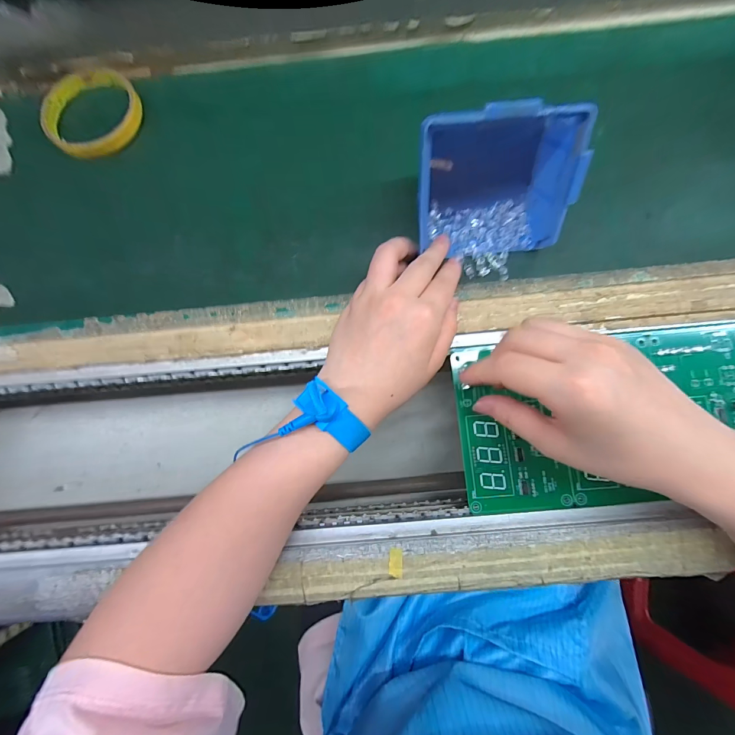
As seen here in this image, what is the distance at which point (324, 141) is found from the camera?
0.968ft

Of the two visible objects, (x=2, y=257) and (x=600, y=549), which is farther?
(x=2, y=257)

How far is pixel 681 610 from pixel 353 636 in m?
1.069

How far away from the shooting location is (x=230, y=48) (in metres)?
0.298

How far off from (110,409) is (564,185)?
481 millimetres

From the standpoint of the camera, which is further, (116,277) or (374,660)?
(374,660)

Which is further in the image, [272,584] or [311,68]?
[311,68]

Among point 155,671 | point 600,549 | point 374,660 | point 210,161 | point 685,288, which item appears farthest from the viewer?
point 374,660

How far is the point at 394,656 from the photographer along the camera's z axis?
1.097 ft

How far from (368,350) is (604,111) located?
0.293 m

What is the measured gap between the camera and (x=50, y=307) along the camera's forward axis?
27.1 centimetres

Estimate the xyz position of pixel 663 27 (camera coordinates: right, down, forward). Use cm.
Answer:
(25.7, -29.5, 29.3)

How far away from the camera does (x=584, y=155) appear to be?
21.1 centimetres

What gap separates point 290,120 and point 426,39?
0.460ft

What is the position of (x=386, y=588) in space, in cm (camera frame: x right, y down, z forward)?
(1.3, 15.5, 23.6)

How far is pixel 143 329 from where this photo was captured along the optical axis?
0.874 feet

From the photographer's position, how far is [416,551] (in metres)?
0.239

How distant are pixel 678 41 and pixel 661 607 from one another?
125.3cm

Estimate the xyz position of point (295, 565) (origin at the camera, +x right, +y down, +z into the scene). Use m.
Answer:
(-0.051, 0.140, 0.240)

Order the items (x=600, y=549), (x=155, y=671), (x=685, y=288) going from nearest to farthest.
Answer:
(x=155, y=671) < (x=600, y=549) < (x=685, y=288)

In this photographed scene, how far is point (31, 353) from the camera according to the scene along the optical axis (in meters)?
0.269

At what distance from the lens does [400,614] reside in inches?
13.75

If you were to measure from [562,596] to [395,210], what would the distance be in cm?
42.9
